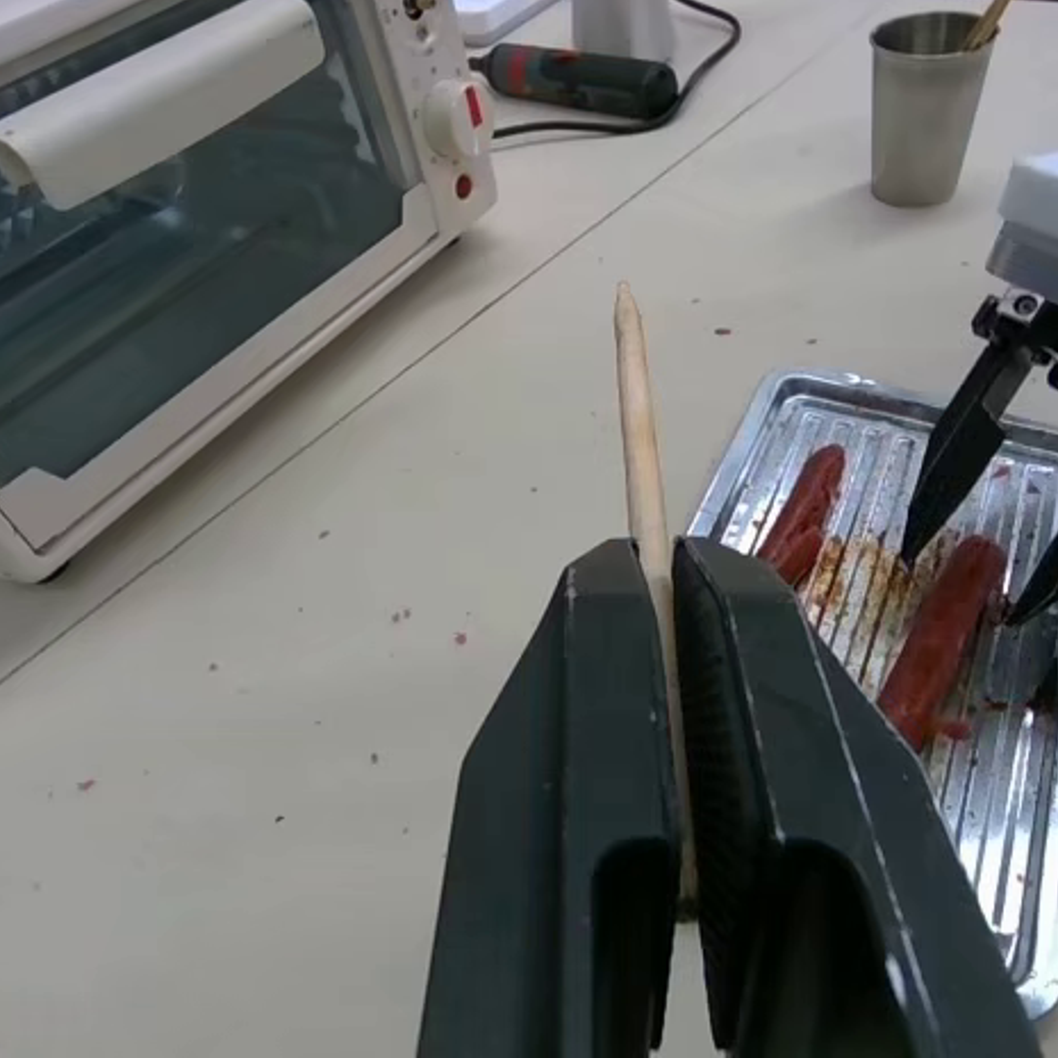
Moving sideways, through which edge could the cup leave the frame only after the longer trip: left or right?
left
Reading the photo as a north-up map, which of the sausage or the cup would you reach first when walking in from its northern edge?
the cup
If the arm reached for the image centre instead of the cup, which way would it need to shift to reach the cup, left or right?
right
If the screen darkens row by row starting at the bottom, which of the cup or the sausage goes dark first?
the sausage
